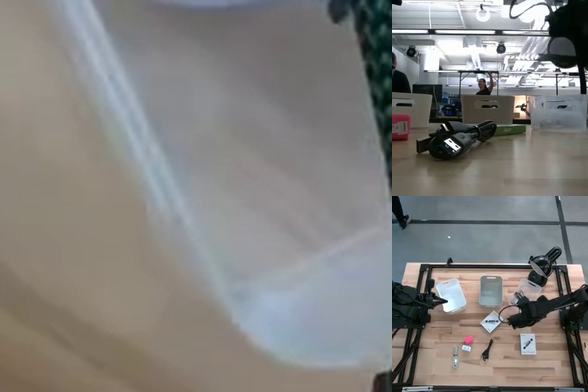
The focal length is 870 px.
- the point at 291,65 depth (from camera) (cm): 26
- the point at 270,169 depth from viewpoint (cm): 26
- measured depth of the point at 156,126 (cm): 25
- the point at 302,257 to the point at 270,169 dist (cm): 3
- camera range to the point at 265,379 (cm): 25
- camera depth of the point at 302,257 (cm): 26
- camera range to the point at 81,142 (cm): 25
